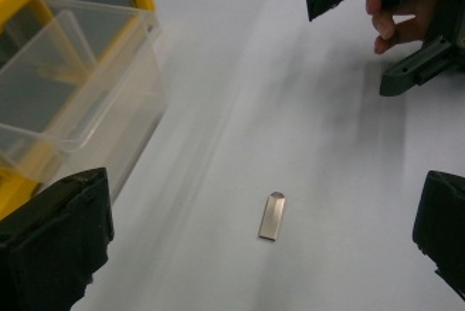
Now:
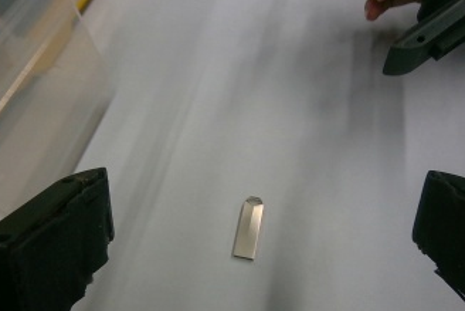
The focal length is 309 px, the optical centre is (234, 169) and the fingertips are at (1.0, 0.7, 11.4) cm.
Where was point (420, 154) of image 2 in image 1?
[418, 163]
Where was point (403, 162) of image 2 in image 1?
[402, 170]
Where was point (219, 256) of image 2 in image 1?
[247, 236]
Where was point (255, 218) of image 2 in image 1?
[277, 209]
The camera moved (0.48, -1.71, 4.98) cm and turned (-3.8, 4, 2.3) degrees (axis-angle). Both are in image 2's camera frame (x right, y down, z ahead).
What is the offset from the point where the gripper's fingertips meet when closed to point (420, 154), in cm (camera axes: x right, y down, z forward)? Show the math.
In image 1: (418, 163)
Lens distortion: small
Corrected for the turn = (418, 163) rotated by (3.8, -4, -2.3) degrees = (390, 136)
Disparity in x = 390 - 420 = -30 px
Pixels from centre = 390 - 234 = 156 px
Depth = (focal length * move right - pixels from centre * move ahead) / disparity = (309 * 0.48 - 156 * 4.98) / (-30) = (148.32 - 776.88) / (-30) = -628.56 / (-30) = 21.0 cm
Right of the camera ~ 12.8 cm
Down from the camera ~ -1.0 cm
Offset = (right, down, depth) - fingertips = (12.8, -1.0, 21.0) - (1.0, 0.7, 11.4) = (11.8, -1.7, 9.6) cm
Between the fingers? no
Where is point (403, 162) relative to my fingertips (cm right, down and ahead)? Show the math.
In image 1: (402, 170)
Lens distortion: small
Corrected for the turn = (402, 170) rotated by (3.8, -4, -2.3) degrees = (375, 144)
Disparity in x = 375 - 403 = -28 px
Pixels from centre = 375 - 234 = 141 px
Depth = (focal length * move right - pixels from centre * move ahead) / disparity = (309 * 0.48 - 141 * 4.98) / (-28) = (148.32 - 702.18) / (-28) = -553.86 / (-28) = 19.8 cm
Right of the camera = (x - centre x) * depth / focal length = (403 - 234) * 19.8 / 309 = 10.8 cm
Down from the camera = (y - centre y) * depth / focal length = (162 - 169) * 19.8 / 309 = -0.4 cm
Offset = (right, down, depth) - fingertips = (10.8, -0.4, 19.8) - (1.0, 0.7, 11.4) = (9.8, -1.1, 8.4) cm
Between the fingers? no
